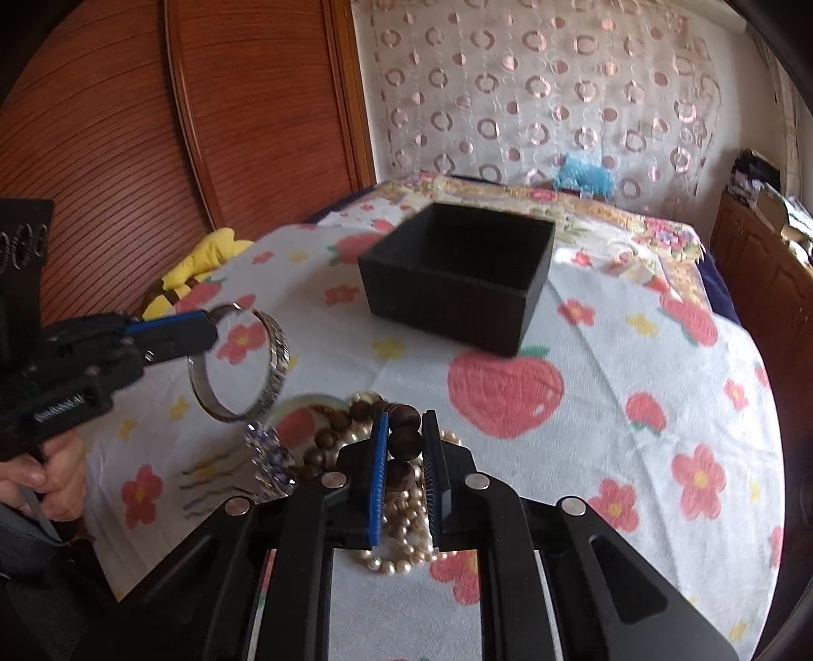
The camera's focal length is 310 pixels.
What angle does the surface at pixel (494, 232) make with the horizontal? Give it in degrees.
69
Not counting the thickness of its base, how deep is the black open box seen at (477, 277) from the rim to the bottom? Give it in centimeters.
4.8
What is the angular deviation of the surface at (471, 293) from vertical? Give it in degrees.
1
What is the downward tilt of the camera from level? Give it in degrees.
42
